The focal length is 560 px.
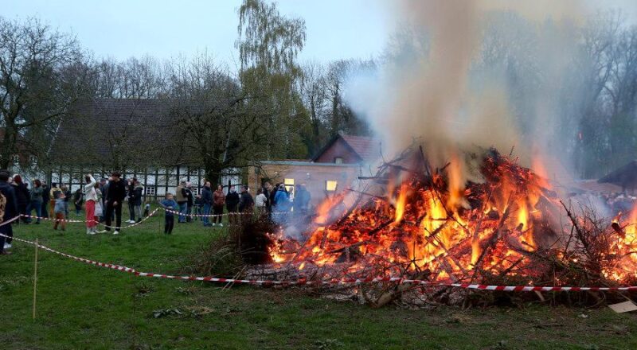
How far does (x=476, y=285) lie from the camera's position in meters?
6.37

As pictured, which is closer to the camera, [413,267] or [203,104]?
[413,267]

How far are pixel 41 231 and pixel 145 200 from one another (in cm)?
1246

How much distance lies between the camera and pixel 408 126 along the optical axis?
10797mm

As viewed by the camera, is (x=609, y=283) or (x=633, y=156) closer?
(x=609, y=283)

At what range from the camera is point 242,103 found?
26047 millimetres

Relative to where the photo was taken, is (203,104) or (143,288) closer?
(143,288)

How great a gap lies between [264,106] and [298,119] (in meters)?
5.52

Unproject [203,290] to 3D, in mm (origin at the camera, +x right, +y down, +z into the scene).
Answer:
(-1653, 1665, 8070)

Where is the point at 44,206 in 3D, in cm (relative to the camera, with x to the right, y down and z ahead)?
(-974, 112, 1995)

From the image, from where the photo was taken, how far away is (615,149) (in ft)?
106

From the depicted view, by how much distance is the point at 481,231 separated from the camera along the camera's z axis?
8.62 m

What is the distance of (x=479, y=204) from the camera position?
30.7 ft

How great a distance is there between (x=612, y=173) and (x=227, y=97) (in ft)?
59.9

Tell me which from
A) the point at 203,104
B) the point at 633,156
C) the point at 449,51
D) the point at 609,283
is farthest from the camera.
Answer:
the point at 633,156

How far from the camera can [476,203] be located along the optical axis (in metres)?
9.43

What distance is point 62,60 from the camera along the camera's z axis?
2628 centimetres

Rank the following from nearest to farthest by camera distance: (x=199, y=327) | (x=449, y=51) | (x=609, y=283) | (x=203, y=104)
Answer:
1. (x=199, y=327)
2. (x=609, y=283)
3. (x=449, y=51)
4. (x=203, y=104)

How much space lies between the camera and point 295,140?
29.2 metres

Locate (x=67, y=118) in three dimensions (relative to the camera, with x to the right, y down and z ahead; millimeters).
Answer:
(-12055, -2732, 26953)

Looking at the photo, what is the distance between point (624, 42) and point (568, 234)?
14.6m

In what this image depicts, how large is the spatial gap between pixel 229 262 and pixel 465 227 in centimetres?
374

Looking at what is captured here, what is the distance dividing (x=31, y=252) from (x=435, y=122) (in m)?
8.32
